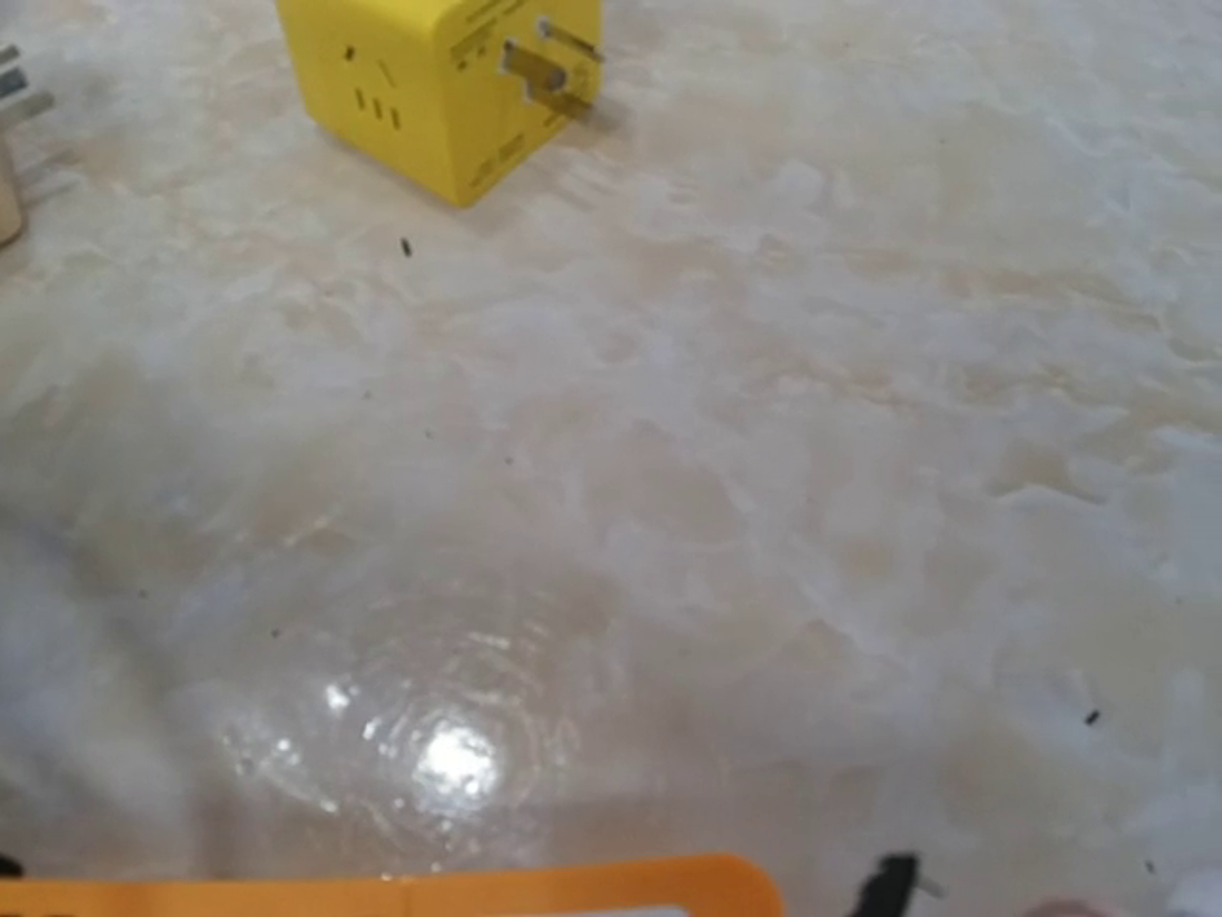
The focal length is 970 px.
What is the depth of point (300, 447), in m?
0.210
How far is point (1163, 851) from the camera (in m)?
0.167
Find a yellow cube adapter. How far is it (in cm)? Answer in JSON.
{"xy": [447, 90], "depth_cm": 20.9}
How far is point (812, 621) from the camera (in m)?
0.191
